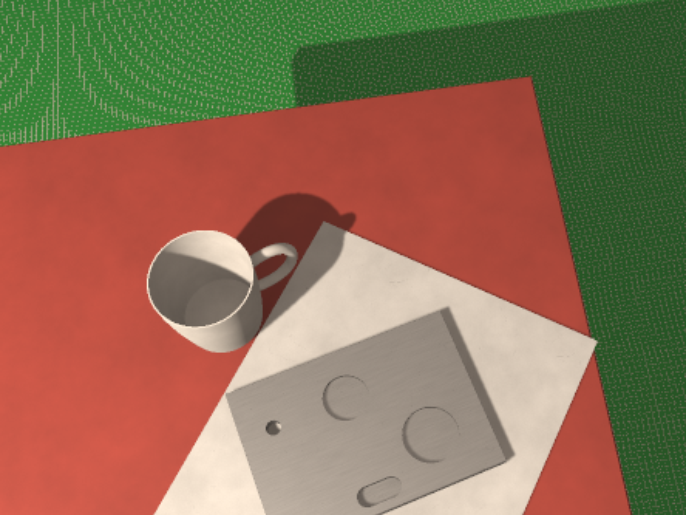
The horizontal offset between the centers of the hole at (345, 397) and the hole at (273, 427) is 7 cm.
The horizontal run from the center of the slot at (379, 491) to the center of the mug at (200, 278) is 23 cm.
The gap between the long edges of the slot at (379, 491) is 2 cm.
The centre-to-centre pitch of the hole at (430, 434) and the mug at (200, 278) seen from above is 23 cm.
